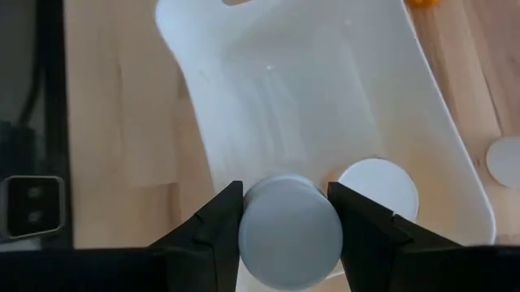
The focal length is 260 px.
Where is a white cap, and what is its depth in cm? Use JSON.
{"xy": [378, 186], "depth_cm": 13.5}
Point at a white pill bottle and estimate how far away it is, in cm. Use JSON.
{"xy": [290, 221], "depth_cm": 7.8}
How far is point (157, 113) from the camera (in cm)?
22.9
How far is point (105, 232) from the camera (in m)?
0.216
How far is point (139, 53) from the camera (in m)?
0.239
